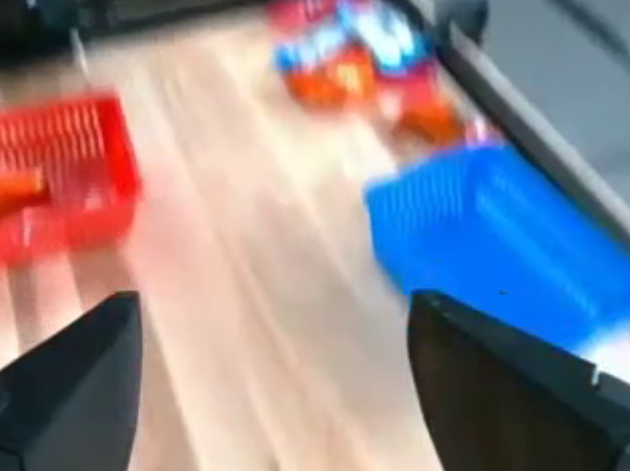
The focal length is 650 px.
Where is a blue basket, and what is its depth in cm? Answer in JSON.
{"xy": [484, 237], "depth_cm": 47.4}
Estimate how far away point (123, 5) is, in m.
0.652
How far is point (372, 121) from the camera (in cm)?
55.8
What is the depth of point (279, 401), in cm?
40.1
